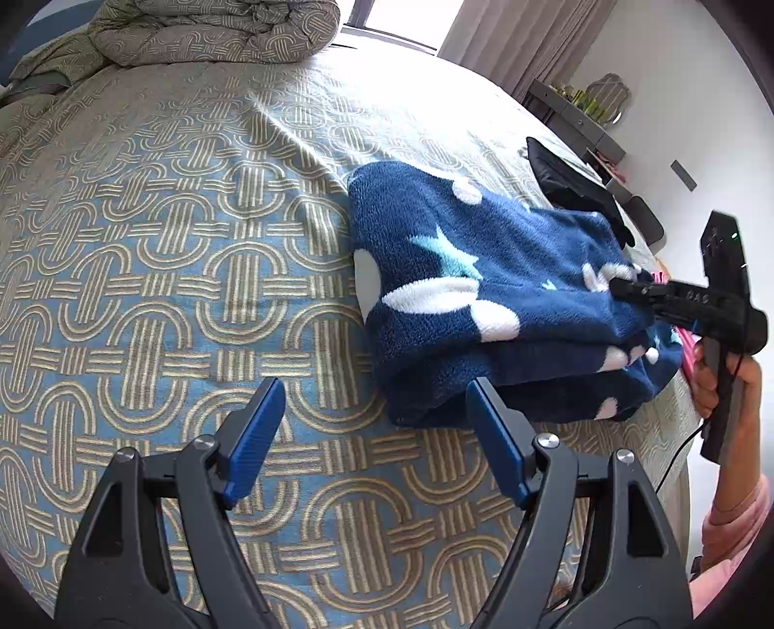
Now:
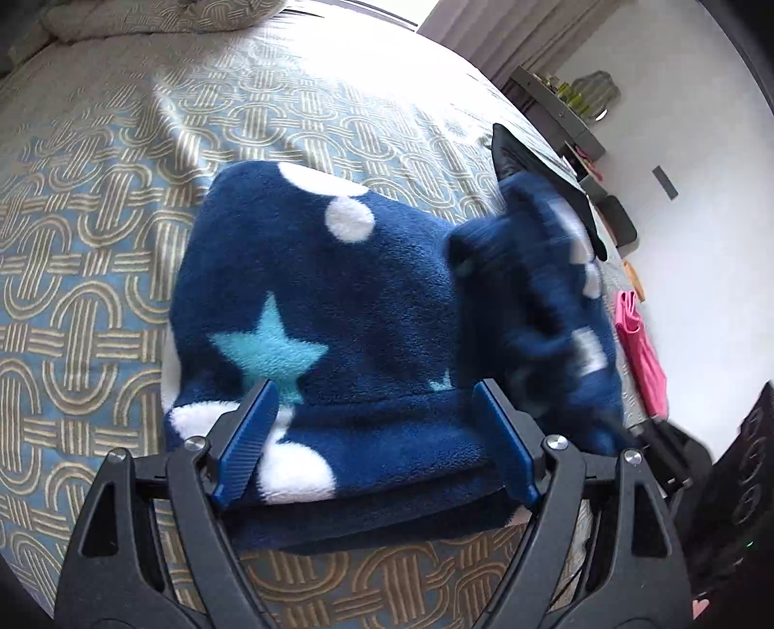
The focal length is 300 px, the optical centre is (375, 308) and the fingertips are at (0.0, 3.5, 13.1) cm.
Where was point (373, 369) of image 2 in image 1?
[507, 272]
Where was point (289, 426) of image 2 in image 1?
[478, 290]
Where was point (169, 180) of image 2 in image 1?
[300, 174]
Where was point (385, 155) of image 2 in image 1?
[456, 165]
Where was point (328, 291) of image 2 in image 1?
[467, 229]
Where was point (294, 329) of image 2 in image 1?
[456, 245]
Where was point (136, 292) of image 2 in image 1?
[296, 249]
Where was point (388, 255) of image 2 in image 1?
[495, 213]
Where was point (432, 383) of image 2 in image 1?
[543, 284]
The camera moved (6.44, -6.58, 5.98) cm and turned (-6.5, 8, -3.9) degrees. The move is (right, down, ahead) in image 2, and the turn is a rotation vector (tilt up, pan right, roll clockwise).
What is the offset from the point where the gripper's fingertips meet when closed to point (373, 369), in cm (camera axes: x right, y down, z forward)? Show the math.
In image 1: (507, 272)
Lens distortion: small
Without the rotation = (507, 272) rotated by (6.5, -8, 3.9) degrees = (465, 247)
Shift in y = 247 − 369 = -122 px
Pixels from centre = 247 − 308 = -61 px
Depth = (focal length × move down − pixels from centre × move ahead) ÷ shift = (300 × (-6.58) − (-61) × 5.98) ÷ (-122) = (-1974 − (-364.78)) ÷ (-122) = -1609.22 ÷ (-122) = 13.2 cm
Right of the camera = (x − centre x) × depth ÷ focal length = (373 − 375) × 13.2 ÷ 300 = -0.1 cm
Down from the camera = (y − centre y) × depth ÷ focal length = (369 − 308) × 13.2 ÷ 300 = 2.7 cm
Offset = (right, down, depth) − fingertips = (-0.1, 2.7, 13.2) − (0.0, 3.5, 13.1) = (-0.1, -0.8, 0.1) cm
Between the fingers? yes
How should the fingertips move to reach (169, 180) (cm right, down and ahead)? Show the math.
In image 1: (300, 174)
Lens distortion: too large to triangulate
Depth by eye ≈ 17.9 cm
Right of the camera ≈ -16.3 cm
Down from the camera ≈ -10.2 cm
Offset = (right, down, depth) − fingertips = (-16.3, -10.2, 17.9) − (0.0, 3.5, 13.1) = (-16.3, -13.7, 4.8) cm
Between the fingers? no
